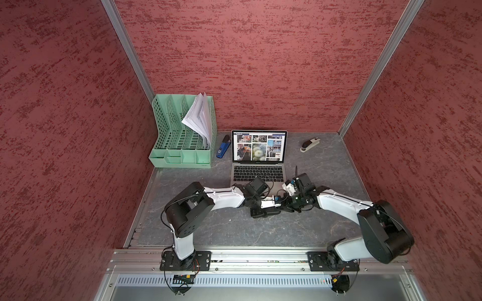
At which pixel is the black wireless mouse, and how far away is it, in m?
(255, 212), 0.804 m
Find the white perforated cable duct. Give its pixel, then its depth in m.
(322, 281), 0.720 m
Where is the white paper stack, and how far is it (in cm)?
(198, 117), 89.4 cm
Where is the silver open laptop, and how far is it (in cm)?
(255, 153), 103.7 cm
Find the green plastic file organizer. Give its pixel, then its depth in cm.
(180, 149), 102.4 cm
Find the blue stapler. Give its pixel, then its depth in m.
(226, 142), 1.131 m
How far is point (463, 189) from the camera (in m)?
0.57
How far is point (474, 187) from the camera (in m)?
0.54
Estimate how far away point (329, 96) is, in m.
1.06
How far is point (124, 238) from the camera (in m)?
0.84
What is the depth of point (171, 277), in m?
0.72
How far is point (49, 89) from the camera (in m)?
0.51
